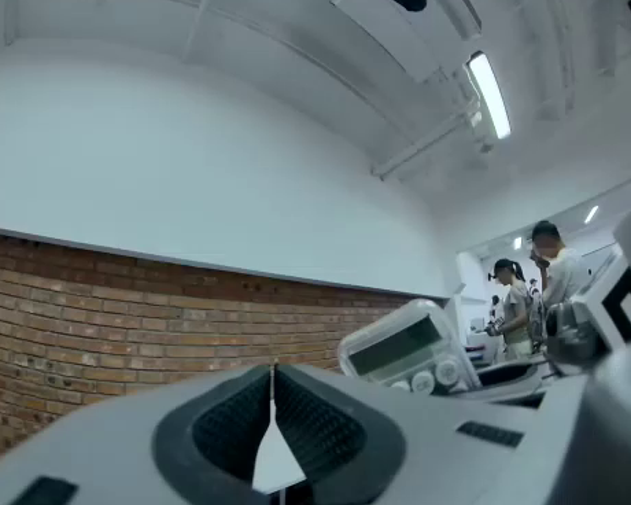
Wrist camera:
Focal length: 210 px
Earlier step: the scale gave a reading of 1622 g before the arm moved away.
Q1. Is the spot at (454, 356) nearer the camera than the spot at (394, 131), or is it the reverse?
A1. spot at (454, 356)

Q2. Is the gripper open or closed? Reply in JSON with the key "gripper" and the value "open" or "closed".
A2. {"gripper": "closed"}

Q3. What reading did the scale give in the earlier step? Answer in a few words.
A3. 1622 g

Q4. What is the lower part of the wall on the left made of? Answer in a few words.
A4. Reddish-brown brick

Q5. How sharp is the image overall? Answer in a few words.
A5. Somewhat soft and blurry

